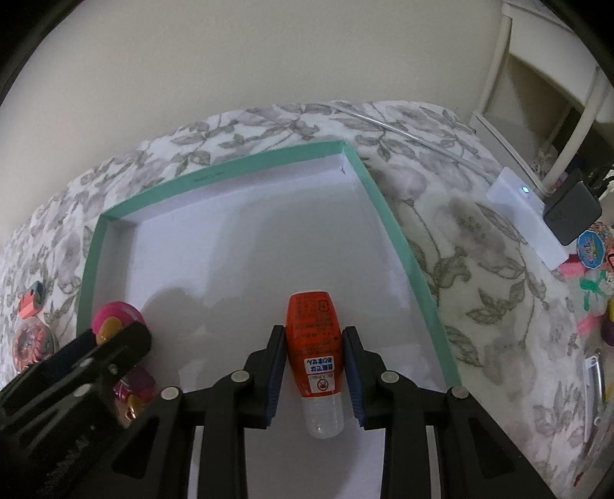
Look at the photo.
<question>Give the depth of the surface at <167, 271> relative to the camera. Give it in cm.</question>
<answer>Around 15.3 centimeters.</answer>
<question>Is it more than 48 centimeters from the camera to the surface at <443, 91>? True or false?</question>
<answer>false</answer>
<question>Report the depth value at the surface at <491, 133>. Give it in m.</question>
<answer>0.266 meters or so.</answer>
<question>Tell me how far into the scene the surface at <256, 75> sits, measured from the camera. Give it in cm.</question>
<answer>The depth is 23.4 centimeters.</answer>
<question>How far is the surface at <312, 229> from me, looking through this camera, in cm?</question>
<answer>Roughly 16.5 centimeters from the viewpoint.</answer>
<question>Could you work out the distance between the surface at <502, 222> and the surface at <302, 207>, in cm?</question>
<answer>I get 19.4 centimeters.</answer>
